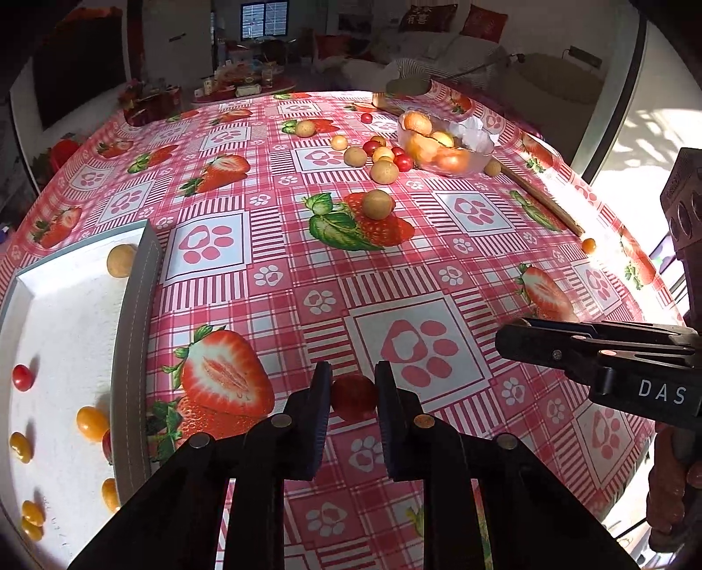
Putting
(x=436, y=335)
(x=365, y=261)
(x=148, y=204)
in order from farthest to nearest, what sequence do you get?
1. (x=148, y=204)
2. (x=365, y=261)
3. (x=436, y=335)

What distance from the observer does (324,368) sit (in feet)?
0.37

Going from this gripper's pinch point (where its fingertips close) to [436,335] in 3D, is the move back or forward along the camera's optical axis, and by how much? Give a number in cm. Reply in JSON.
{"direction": "forward", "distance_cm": 3.2}

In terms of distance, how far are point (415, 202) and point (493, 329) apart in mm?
140

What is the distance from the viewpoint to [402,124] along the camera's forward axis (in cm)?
27.9

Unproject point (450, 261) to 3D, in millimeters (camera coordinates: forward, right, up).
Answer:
(199, 75, 29)

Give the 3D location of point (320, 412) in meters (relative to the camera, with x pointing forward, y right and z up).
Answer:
(0.085, -0.011, -0.038)

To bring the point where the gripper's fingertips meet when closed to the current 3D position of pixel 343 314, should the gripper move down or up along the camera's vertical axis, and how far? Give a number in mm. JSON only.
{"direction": "up", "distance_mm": 26}

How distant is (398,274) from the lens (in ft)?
0.61

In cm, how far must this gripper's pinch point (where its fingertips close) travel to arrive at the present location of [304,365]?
2.9

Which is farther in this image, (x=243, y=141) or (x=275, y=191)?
(x=243, y=141)

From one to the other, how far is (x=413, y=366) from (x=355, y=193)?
0.556ft

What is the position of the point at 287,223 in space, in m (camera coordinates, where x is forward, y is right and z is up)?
(0.208, -0.053, 0.062)

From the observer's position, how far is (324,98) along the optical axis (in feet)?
1.51

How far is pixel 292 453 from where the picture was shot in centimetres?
6.9

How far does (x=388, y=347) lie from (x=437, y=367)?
31mm

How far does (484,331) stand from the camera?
0.545ft

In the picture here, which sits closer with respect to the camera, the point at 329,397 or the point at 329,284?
the point at 329,397

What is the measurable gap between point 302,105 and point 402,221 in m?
0.40

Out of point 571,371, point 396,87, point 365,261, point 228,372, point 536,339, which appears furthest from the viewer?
point 396,87

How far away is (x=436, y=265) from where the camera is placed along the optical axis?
19.5cm

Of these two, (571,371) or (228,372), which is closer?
(571,371)

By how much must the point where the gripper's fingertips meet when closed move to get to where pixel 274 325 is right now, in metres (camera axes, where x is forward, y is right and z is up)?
(0.025, -0.047, 0.020)

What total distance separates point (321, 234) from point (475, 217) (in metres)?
0.15

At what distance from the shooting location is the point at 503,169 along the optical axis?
1.053 ft

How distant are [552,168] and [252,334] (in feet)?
1.58

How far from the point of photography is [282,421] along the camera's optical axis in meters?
0.08
